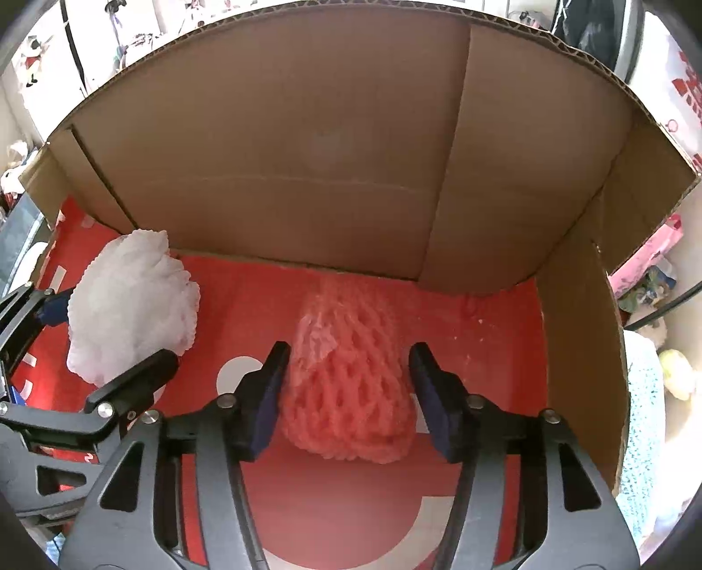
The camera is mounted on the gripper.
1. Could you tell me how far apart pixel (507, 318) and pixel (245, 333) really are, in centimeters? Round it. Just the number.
16
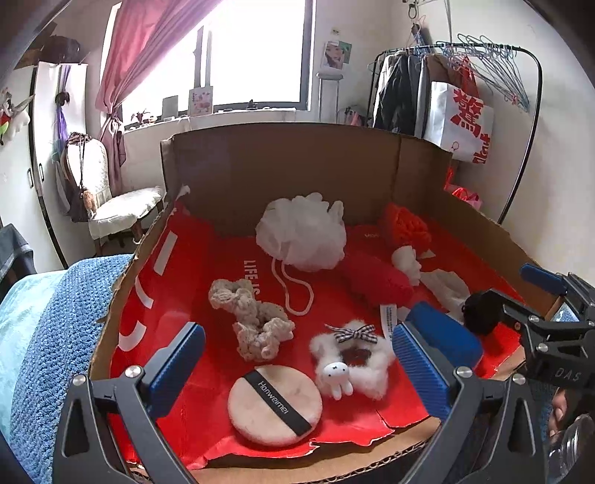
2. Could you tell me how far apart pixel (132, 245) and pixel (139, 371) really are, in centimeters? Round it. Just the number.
205
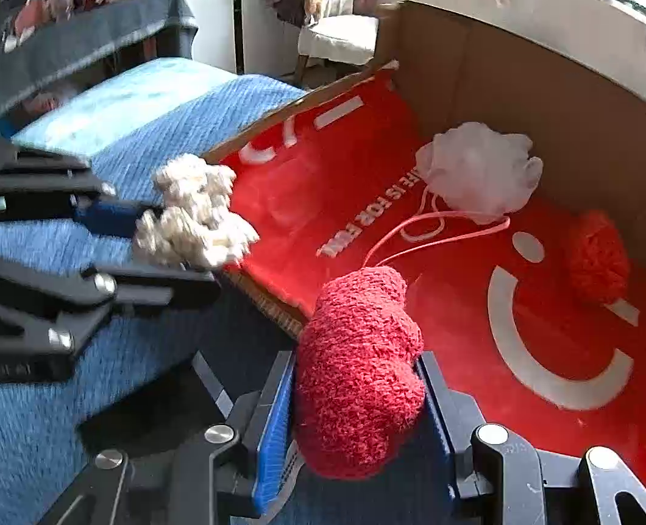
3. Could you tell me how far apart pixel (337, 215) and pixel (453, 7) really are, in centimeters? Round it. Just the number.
195
